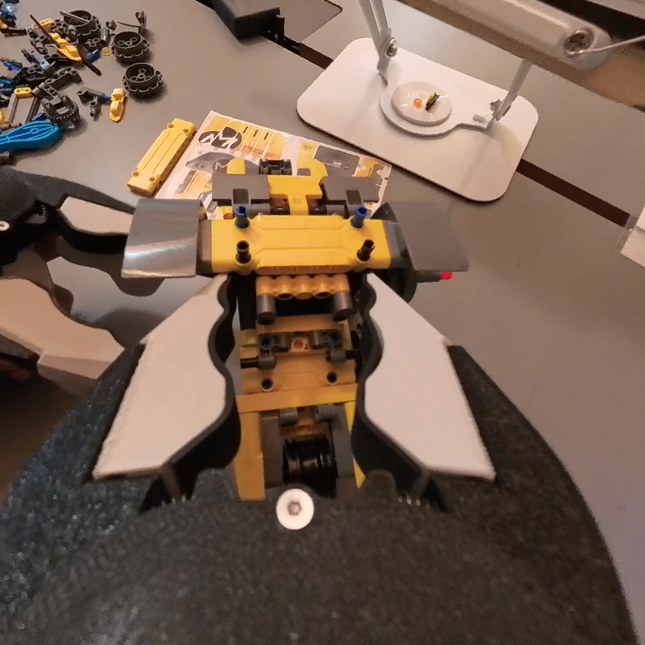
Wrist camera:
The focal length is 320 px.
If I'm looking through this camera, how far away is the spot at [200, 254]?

approx. 12 centimeters

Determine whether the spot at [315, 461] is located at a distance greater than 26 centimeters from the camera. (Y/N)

N

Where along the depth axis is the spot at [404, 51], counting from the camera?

approx. 36 centimeters

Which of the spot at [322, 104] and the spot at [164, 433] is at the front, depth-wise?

the spot at [164, 433]

